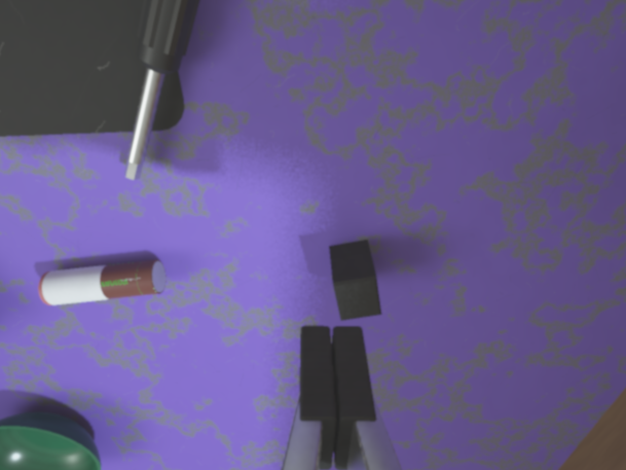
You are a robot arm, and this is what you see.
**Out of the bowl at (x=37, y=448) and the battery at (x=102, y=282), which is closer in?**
The battery

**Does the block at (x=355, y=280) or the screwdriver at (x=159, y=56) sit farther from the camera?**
The block

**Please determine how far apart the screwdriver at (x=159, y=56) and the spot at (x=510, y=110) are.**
16.9 centimeters

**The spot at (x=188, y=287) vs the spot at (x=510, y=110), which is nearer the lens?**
The spot at (x=510, y=110)

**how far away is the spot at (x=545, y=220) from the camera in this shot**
24.4 centimeters

